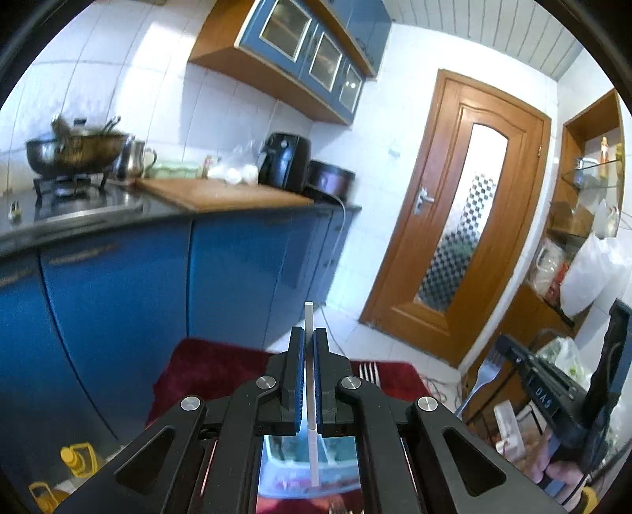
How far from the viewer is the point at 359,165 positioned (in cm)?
151.1

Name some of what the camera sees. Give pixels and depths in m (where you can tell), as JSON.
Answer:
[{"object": "light blue utensil holder", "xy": [275, 467], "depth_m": 0.179}, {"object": "thin white chopstick", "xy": [311, 434]}, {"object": "dark red cloth-covered table", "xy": [204, 363], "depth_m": 0.418}]

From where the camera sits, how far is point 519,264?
1.14 m

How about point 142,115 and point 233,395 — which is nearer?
point 233,395

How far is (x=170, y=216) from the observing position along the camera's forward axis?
448mm

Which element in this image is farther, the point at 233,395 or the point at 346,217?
the point at 346,217

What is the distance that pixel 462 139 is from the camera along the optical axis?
1152mm

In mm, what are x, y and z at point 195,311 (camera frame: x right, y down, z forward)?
(-344, 122, 662)

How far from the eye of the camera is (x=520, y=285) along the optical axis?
1082 millimetres

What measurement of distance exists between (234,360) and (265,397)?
1.397ft

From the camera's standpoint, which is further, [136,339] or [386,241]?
[386,241]

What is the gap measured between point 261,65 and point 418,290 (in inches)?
61.23

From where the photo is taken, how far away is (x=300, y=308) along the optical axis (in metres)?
1.47

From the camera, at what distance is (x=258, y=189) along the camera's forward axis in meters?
0.91

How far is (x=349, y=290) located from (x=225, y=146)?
49.54 inches

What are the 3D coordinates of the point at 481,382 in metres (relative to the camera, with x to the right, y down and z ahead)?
(0.173, 0.113, 0.184)

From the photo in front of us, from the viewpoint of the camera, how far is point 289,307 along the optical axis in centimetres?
128.5

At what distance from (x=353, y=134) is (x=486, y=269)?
126.2 centimetres
